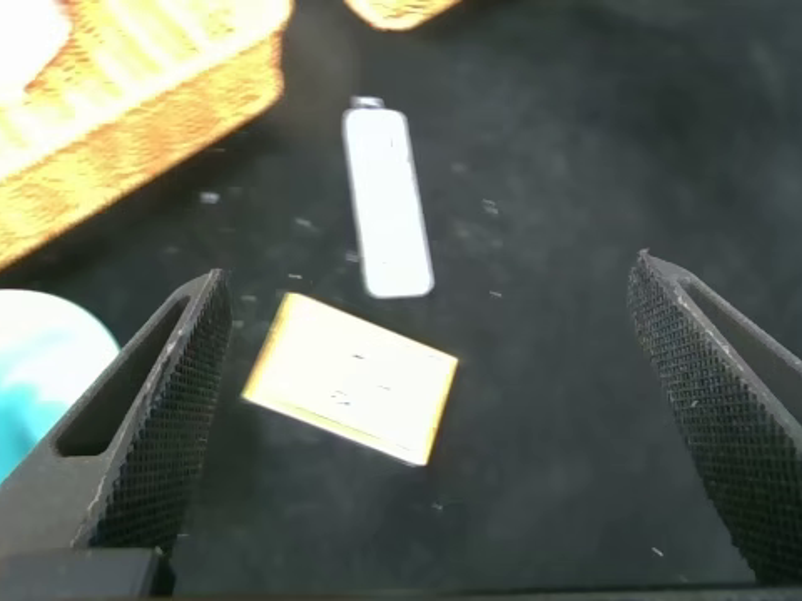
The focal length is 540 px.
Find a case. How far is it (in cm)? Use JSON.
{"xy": [386, 201], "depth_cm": 33.2}
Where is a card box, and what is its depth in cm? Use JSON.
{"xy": [351, 398], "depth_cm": 28.0}
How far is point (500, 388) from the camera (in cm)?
31.8
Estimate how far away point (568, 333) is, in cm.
34.0
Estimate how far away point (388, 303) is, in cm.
32.0
